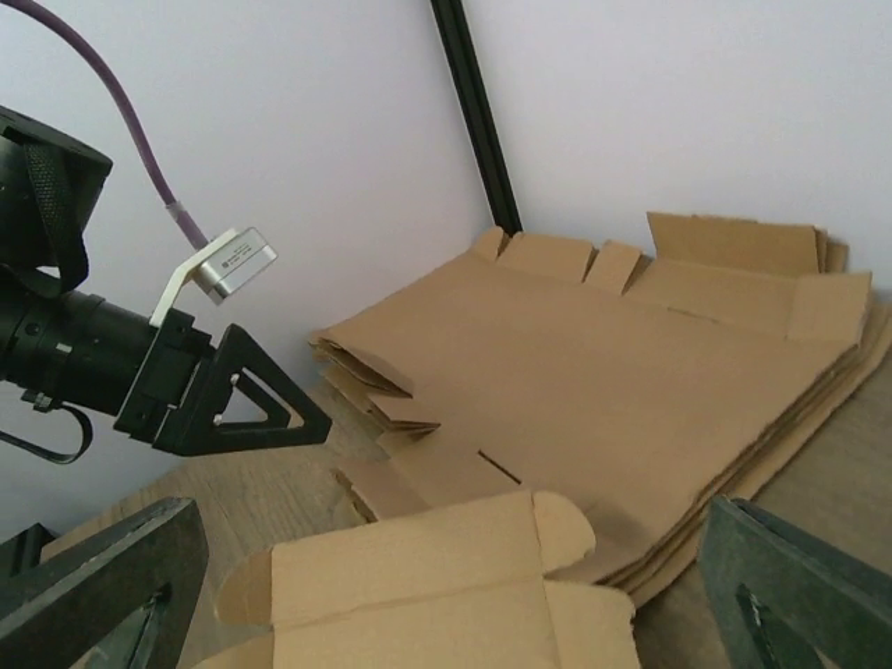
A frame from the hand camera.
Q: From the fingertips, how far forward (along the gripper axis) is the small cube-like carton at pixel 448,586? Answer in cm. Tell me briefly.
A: That'd be 15.4 cm.
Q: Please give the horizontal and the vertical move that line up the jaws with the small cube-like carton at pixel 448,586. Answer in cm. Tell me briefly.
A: Shift 0.1 cm to the left and 19.7 cm down.
